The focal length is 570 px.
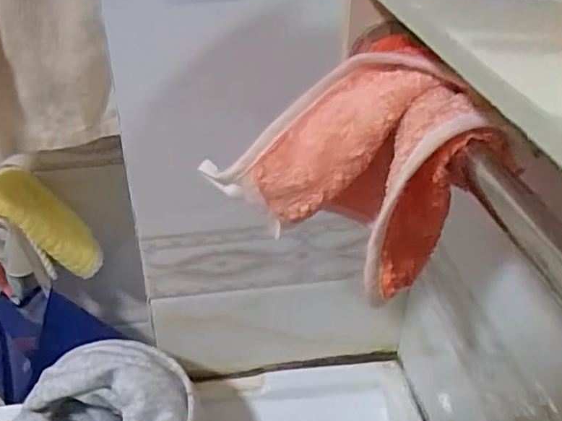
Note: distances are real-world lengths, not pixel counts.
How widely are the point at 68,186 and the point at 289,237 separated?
0.385m

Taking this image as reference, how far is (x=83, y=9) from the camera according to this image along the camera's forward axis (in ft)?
1.561

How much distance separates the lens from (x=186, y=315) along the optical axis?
0.588 meters

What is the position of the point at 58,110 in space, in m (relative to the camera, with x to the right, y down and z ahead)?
(-0.216, -0.097, 0.531)

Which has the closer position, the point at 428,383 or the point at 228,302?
the point at 228,302

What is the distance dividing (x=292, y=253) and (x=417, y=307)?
0.509 feet

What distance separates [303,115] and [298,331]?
1.102ft

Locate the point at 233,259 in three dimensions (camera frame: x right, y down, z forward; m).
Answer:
(-0.047, 0.047, 0.556)

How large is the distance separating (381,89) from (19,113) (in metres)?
0.373

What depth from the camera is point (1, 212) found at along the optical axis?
0.649m

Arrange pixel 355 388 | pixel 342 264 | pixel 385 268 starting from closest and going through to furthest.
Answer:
pixel 385 268
pixel 342 264
pixel 355 388

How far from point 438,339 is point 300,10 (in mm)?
408

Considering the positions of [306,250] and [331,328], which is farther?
[331,328]

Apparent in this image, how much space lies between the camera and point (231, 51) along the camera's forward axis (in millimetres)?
444

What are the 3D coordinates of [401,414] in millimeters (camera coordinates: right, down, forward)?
(126, 219, 646)

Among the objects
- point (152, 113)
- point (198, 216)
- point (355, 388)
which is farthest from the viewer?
point (355, 388)

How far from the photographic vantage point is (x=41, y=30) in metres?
0.477

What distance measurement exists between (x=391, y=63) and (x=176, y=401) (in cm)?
33.6

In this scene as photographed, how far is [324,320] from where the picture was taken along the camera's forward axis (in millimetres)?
618

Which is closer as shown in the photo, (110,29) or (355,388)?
(110,29)

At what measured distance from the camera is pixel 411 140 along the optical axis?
28.6 centimetres

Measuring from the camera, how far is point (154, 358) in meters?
0.529

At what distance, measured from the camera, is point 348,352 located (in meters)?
0.655
